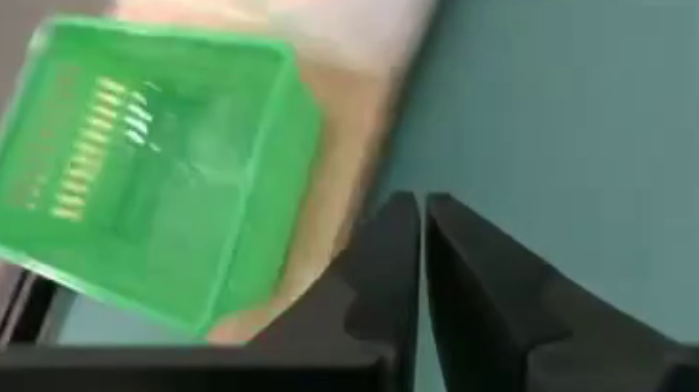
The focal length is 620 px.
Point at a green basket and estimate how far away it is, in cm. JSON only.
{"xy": [138, 196], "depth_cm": 33.0}
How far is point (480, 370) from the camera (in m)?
0.072
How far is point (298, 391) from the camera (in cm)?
3.5
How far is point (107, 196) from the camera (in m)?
0.325
